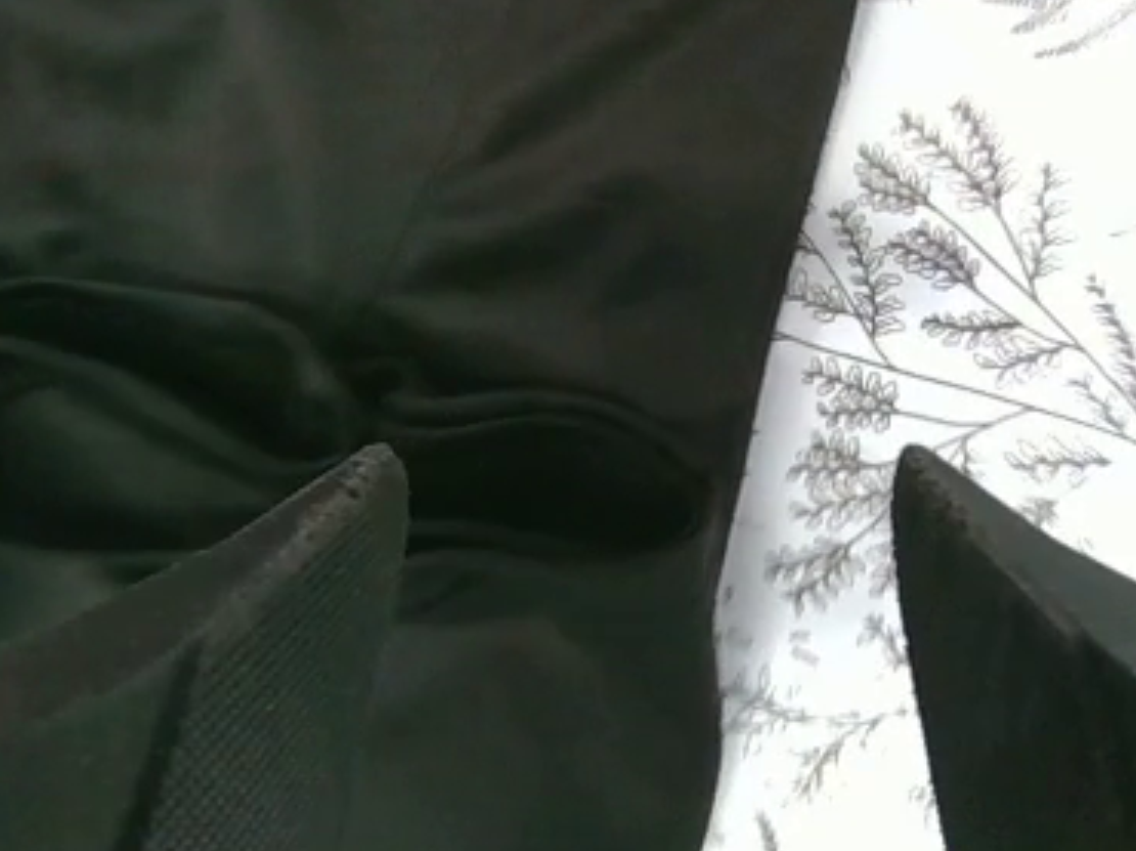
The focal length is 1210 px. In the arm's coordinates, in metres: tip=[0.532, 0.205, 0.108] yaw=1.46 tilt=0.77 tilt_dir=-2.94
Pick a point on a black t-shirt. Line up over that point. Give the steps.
Black t-shirt: at (376, 29)
Where the gripper would land: (784, 349)
Offset right in the picture: about -0.083 m
Offset up in the picture: about 0.063 m
Picture right, in the arm's axes = (cos(yaw), sin(yaw)) = (cos(1.46), sin(1.46)) = (0.111, 0.994)
Picture up, in the arm's axes = (-sin(yaw), cos(yaw)) = (-0.994, 0.111)
Move = offset right * picture right + offset up * picture up = -0.083 * (0.111, 0.994) + 0.063 * (-0.994, 0.111) = (-0.072, -0.076) m
Goal = tip + move = (0.532, 0.205) + (-0.072, -0.076) = (0.460, 0.129) m
Length of the move = sqrt((-0.072)^2 + (-0.076)^2) = 0.105 m
Lined up to begin with (within 0.02 m)? 0.105 >= 0.02, so no
